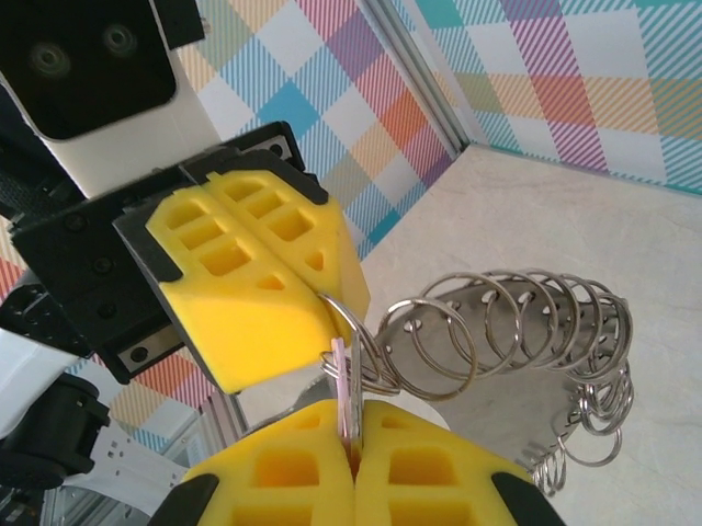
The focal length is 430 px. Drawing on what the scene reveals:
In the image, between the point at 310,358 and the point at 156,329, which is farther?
the point at 156,329

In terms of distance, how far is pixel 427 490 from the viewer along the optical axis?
5.9 centimetres

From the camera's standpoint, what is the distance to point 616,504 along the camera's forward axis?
419 mm

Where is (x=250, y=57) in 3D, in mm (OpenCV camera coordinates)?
(-155, -337, 697)

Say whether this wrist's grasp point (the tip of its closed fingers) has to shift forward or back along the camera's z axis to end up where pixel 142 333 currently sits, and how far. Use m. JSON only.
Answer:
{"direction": "forward", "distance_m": 0.059}

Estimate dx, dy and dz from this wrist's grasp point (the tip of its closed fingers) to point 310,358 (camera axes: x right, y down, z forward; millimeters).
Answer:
(-9, -14, 2)

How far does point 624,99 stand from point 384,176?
0.457 metres

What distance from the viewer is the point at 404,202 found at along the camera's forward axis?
37.70 inches

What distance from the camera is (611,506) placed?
1.381ft

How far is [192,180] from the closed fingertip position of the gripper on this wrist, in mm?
88

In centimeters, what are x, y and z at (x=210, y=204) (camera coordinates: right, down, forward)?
(-3.8, -1.7, 11.9)

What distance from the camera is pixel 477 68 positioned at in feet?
2.336

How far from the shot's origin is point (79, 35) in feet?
0.373

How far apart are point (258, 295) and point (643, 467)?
0.497m

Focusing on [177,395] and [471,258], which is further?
[177,395]

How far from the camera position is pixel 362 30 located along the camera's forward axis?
0.764 metres

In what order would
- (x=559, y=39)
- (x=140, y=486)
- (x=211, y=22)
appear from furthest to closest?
(x=211, y=22) → (x=559, y=39) → (x=140, y=486)

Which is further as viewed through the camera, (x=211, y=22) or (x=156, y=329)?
(x=211, y=22)

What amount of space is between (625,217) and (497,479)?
65.2cm

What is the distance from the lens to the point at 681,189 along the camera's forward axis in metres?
0.580

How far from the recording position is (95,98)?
0.405ft

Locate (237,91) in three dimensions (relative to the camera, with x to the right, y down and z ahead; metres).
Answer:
(-0.179, -0.286, 0.708)

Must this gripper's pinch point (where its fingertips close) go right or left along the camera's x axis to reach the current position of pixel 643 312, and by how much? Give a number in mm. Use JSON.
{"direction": "right", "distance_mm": 352}

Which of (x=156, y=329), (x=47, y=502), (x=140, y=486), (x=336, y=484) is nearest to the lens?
(x=336, y=484)

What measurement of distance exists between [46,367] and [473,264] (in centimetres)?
58.9

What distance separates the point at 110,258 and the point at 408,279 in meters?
0.662

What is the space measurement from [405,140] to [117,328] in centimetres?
82.7
